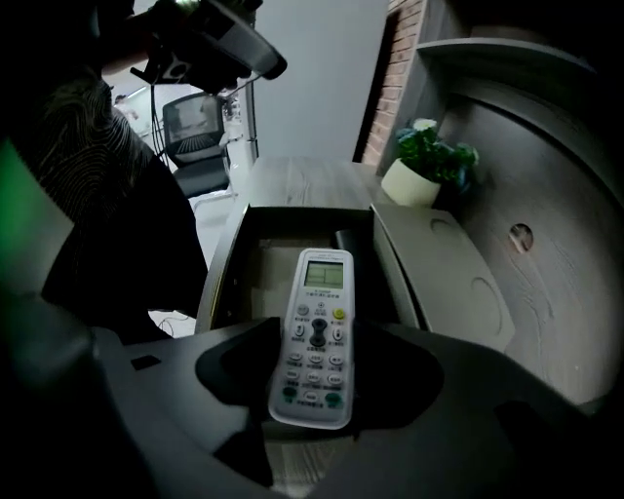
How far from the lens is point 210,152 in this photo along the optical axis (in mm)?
947

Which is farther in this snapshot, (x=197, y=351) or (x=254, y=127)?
(x=254, y=127)

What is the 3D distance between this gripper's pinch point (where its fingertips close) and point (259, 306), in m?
0.063

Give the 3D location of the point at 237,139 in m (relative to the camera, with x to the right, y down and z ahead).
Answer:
(-1.676, -2.361, 2.548)

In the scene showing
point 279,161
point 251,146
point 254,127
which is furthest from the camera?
point 251,146

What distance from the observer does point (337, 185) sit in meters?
0.306

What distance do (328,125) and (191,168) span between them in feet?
3.659

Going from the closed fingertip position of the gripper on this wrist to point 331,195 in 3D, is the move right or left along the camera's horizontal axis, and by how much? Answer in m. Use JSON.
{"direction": "right", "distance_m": 0.039}

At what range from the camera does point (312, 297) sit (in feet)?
0.344

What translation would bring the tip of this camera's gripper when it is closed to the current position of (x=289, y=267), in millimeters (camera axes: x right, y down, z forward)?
(-24, -30, 69)

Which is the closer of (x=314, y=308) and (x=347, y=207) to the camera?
(x=314, y=308)

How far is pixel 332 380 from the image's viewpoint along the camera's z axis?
2.79 inches

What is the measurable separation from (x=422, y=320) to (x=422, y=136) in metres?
0.287

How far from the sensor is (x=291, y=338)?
0.091 m

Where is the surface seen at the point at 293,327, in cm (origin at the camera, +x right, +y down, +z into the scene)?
(-1.4, 5.6, 9.5)

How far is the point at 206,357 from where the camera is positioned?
39 millimetres

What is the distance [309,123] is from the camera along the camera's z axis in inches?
21.83

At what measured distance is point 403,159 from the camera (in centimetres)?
25.8

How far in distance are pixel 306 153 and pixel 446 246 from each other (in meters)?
0.738

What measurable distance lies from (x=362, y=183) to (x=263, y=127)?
0.574m

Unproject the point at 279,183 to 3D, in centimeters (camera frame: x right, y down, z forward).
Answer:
(-7.4, -13.6, 28.9)

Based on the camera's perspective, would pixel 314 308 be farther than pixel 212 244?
No

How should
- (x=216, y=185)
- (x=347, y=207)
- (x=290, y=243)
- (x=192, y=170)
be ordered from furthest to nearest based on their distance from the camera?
(x=192, y=170) → (x=216, y=185) → (x=347, y=207) → (x=290, y=243)

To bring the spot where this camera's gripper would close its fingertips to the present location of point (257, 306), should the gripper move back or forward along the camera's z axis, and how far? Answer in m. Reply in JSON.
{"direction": "forward", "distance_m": 0.036}

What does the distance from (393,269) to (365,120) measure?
896 millimetres

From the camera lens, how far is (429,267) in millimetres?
140

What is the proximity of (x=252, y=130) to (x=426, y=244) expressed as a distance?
2.610 ft
